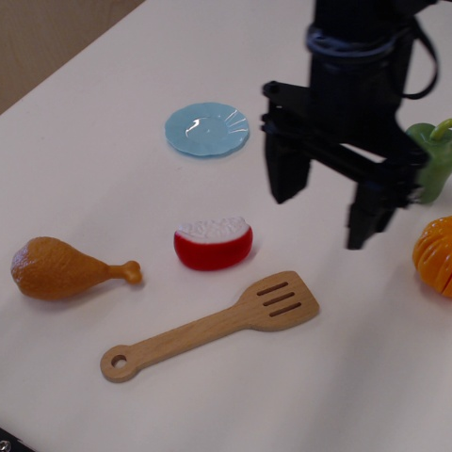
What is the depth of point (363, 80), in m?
0.259
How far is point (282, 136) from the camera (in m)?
0.311
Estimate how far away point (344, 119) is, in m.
0.273
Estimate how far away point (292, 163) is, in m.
0.331
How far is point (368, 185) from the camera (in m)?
0.280
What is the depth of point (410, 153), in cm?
26.7
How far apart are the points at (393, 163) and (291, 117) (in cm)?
6.4
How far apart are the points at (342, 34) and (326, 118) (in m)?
0.045
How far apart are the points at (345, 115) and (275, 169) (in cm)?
6.6
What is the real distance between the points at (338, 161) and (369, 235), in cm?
4.3
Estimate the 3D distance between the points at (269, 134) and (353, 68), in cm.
7.1
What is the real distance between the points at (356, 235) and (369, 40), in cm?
10.7
